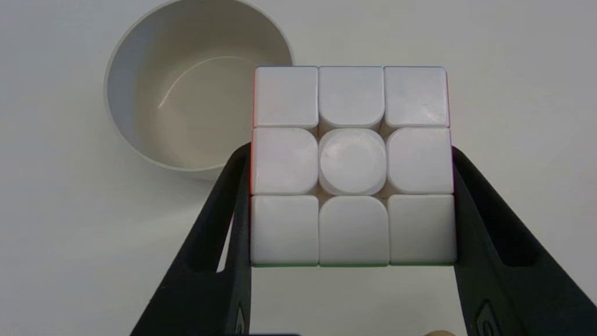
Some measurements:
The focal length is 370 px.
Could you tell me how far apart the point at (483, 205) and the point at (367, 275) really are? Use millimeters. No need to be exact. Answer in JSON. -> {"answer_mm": 161}
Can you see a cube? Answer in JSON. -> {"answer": true}
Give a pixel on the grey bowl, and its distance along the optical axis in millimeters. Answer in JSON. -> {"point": [188, 84], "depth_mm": 284}
